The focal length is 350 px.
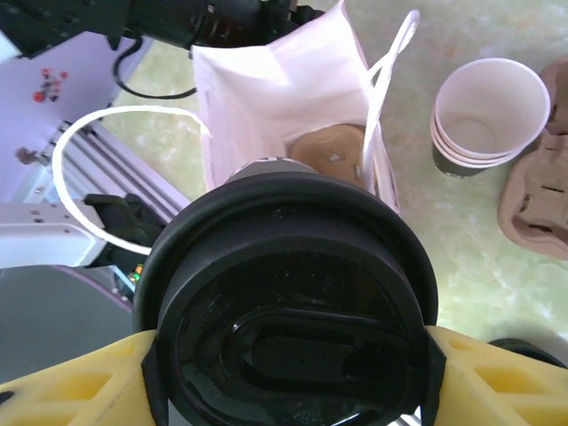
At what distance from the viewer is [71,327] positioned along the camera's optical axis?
1.907 ft

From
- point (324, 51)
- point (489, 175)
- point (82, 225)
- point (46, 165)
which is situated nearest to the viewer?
point (324, 51)

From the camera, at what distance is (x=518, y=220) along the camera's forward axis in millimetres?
375

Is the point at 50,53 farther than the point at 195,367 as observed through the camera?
Yes

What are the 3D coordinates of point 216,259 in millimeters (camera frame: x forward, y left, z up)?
(75, 15, -10)

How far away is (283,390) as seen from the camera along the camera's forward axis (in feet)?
0.28

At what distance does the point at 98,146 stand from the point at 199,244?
625 millimetres

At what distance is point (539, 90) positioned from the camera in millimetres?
285

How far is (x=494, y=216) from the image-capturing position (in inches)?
16.07

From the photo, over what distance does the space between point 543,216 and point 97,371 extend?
1.467 feet

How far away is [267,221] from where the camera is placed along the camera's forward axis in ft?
0.27

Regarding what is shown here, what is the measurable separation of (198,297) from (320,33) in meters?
0.21

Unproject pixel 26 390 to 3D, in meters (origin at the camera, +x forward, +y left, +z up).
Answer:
(0.064, 0.049, -0.033)

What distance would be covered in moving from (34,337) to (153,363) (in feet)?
2.26

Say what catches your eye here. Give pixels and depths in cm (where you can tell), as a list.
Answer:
- cup carrier (537, 191): 38.3 cm
- brown cardboard insert (333, 155)

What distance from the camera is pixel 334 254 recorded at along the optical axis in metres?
0.08

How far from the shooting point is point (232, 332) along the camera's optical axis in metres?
0.08

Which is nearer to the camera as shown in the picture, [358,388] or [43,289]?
[358,388]
